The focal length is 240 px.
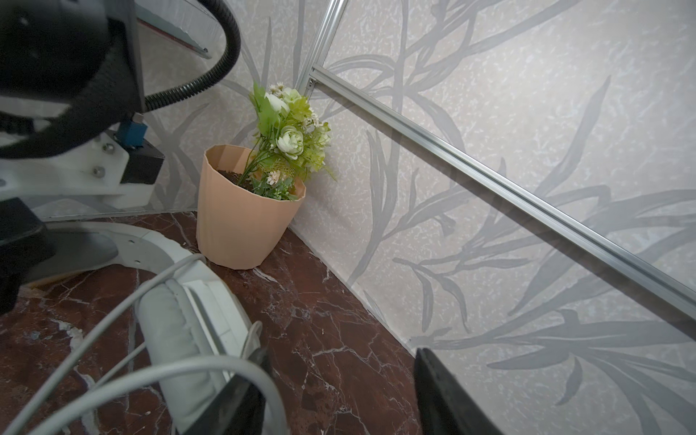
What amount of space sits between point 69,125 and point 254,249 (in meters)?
0.41

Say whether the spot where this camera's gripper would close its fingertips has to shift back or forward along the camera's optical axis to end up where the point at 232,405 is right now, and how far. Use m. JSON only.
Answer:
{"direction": "back", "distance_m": 0.028}

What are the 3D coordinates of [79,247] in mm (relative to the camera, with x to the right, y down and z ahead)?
(-176, 18, 166)

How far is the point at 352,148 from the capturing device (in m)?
0.64

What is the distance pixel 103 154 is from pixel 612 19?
66.8 cm

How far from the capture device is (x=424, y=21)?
522 mm

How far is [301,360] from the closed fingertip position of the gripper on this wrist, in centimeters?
37.6

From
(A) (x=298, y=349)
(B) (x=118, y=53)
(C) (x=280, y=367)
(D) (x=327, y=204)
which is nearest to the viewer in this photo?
(B) (x=118, y=53)

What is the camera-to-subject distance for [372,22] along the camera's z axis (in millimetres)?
582

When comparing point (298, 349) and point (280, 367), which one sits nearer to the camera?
point (280, 367)

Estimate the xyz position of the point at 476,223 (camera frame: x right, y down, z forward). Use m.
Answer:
(0.284, 0.007, 0.506)

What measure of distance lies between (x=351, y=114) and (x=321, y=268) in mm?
384

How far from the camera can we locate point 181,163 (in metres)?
0.58

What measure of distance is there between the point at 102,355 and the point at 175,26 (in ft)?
1.43

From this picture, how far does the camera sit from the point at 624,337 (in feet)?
1.32

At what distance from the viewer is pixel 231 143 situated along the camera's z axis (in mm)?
642

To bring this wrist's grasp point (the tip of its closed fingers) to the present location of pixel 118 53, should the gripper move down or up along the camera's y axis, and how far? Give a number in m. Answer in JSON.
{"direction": "up", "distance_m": 0.107}

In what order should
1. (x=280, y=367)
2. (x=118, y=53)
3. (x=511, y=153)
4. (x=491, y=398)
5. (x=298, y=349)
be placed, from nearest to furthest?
(x=118, y=53), (x=280, y=367), (x=298, y=349), (x=511, y=153), (x=491, y=398)

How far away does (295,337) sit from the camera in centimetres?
44.9

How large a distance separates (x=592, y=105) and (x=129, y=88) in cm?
59.6

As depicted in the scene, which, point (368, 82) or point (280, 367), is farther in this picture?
point (368, 82)

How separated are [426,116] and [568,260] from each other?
36.9 cm

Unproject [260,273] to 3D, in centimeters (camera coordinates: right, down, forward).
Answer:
(-16.9, 11.0, 53.3)

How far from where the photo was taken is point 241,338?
13.2cm

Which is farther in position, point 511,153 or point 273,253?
point 273,253

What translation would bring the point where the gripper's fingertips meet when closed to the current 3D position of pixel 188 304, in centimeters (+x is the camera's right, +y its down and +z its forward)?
(-8.0, -0.7, 3.8)

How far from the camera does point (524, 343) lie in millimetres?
478
